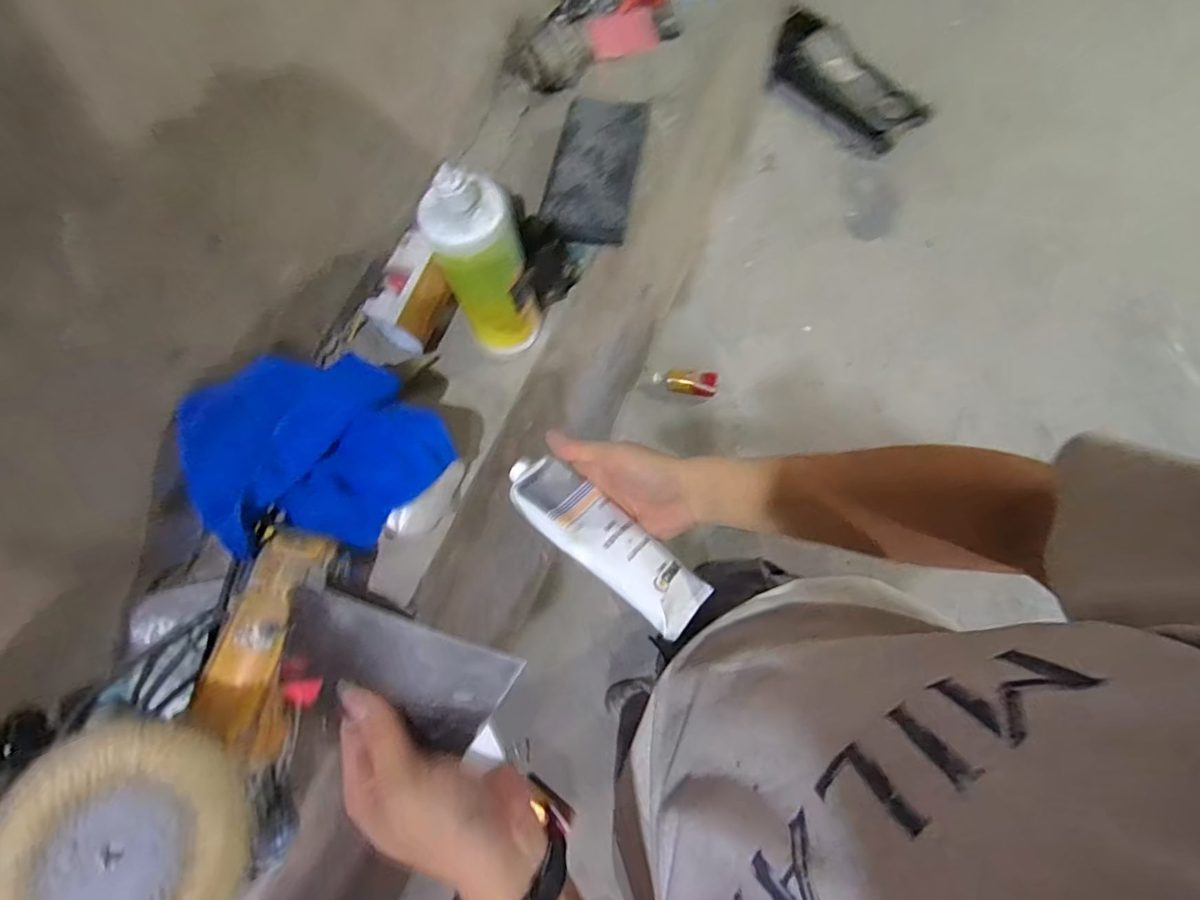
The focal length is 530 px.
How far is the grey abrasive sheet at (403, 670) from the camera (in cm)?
30.3
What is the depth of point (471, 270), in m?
0.527
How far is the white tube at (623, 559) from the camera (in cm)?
44.6
